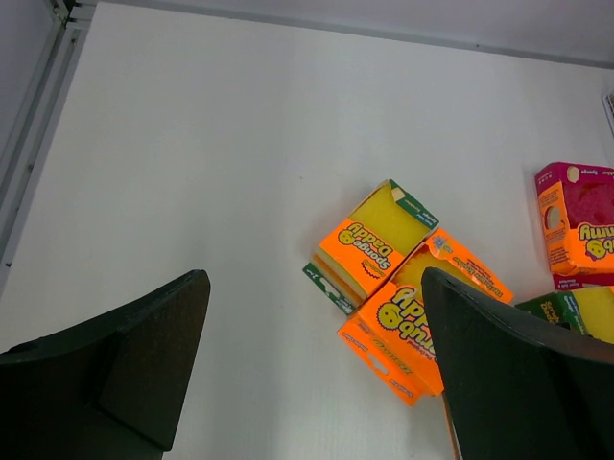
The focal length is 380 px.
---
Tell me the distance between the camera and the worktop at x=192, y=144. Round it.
Approximately 17 inches.
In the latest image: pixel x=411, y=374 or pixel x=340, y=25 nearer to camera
Pixel x=411, y=374.
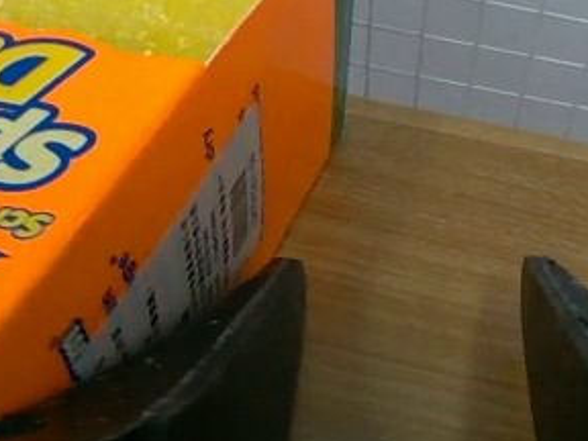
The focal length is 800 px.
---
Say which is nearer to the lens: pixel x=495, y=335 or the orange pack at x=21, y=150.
The orange pack at x=21, y=150.
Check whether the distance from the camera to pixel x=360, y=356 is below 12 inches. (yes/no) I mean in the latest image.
Yes.
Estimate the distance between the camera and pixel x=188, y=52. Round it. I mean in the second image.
Approximately 4 inches.
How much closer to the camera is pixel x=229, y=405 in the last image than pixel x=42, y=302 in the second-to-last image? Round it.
10 inches.
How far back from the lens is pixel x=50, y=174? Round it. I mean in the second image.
Approximately 4 inches.
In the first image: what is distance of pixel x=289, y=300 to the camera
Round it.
Approximately 15 inches.
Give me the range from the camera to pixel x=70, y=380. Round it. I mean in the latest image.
Approximately 4 inches.
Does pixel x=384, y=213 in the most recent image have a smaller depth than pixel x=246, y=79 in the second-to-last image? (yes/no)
Yes.
